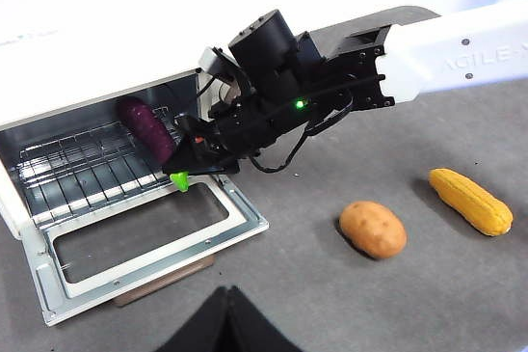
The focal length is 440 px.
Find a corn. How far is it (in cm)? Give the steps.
Location: (488, 214)
Edge pixels: (429, 172), (508, 229)
Apparent size = √((508 - 429)² + (229 - 172)²) = 97 px
Real size ≈ 13.3 cm
Depth = focal length · real size / apparent size = 440 · 13.3 / 97 = 60.3 cm
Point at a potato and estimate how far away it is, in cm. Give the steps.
Location: (368, 224)
Edge pixels: (349, 204), (398, 253)
Apparent size = √((398 - 349)² + (253 - 204)²) = 69 px
Real size ≈ 8.8 cm
Depth = focal length · real size / apparent size = 440 · 8.8 / 69 = 56.1 cm
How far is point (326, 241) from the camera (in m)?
0.608
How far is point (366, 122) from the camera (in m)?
0.791
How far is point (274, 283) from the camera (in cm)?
56.3
